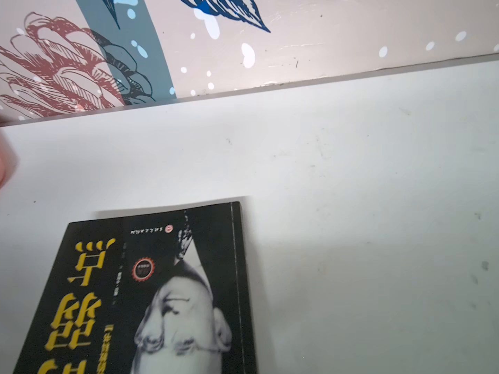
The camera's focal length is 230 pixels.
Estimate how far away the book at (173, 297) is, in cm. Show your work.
Actual size ≈ 14.8 cm
Opposite edges: (40, 297), (250, 297)
Size in pixels = 250 - 40 = 210 px
Distance = focal length · actual size / size in pixels = 230 · 14.8 / 210 = 16.2 cm
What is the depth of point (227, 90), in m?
0.305
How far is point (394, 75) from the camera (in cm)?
26.1
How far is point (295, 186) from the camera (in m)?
0.192
